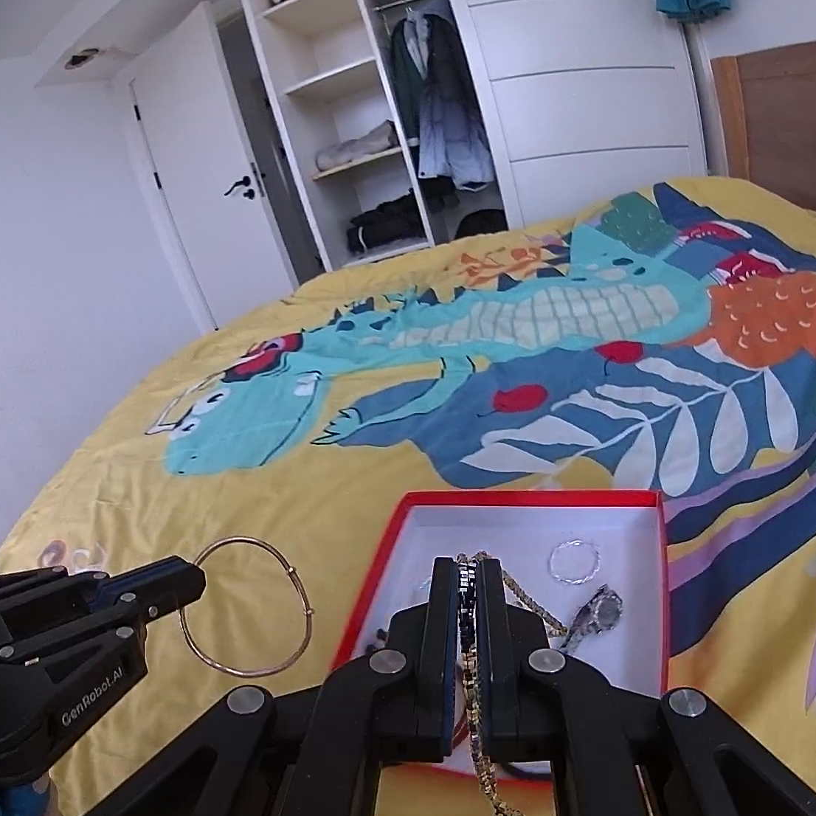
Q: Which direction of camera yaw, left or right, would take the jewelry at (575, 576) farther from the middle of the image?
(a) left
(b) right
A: (a)
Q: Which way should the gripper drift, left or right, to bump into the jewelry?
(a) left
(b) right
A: (b)
